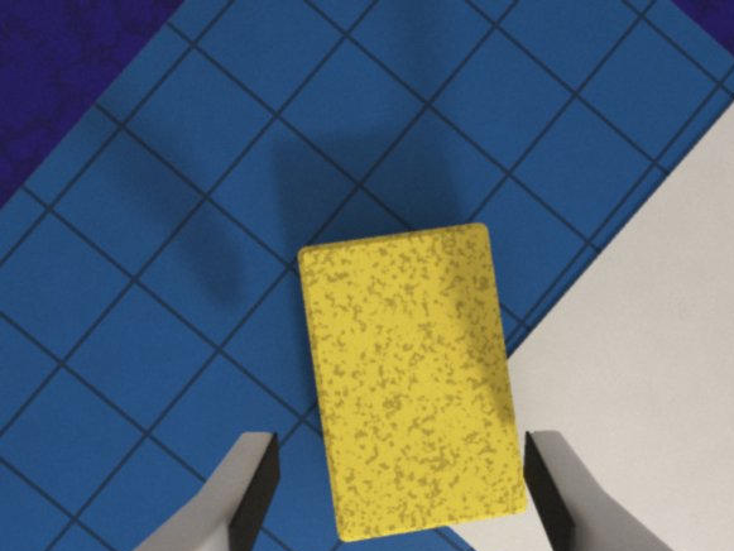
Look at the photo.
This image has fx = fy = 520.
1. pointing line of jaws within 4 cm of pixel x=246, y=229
No.
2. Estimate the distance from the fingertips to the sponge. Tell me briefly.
It's 2.2 cm.
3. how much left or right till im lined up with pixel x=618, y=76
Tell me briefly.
Close to 7.9 cm to the right.
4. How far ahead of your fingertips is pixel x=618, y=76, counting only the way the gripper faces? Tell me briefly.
Something like 7.6 cm.
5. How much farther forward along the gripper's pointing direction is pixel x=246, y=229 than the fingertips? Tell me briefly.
Roughly 5.7 cm ahead of the tips.
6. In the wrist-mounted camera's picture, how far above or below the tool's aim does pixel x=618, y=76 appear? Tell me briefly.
10.9 cm up relative to the gripper axis.
